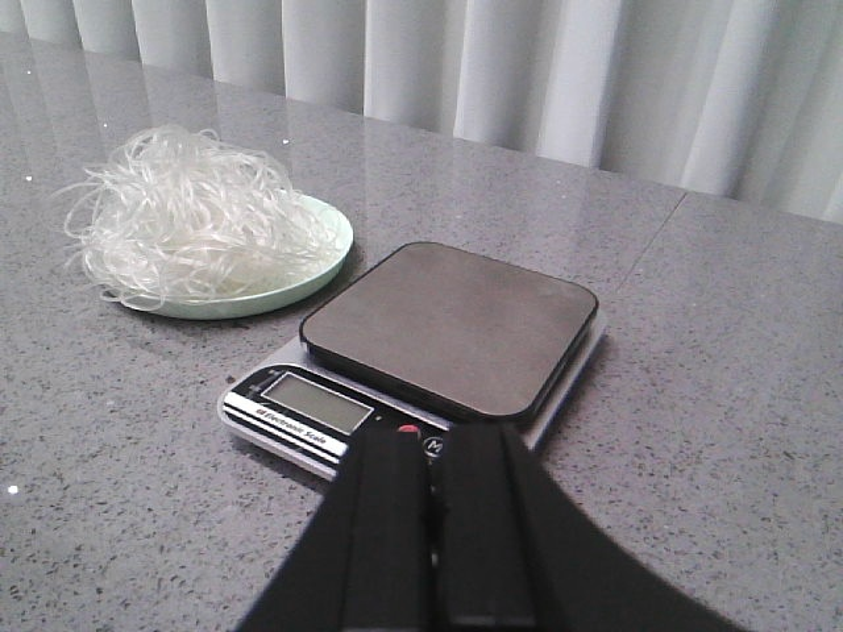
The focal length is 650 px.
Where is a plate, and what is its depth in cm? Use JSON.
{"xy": [253, 303], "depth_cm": 41.0}
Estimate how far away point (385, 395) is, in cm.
33.3
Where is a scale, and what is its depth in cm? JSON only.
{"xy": [445, 336], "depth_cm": 35.8}
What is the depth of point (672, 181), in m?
0.69
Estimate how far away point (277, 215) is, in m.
0.44
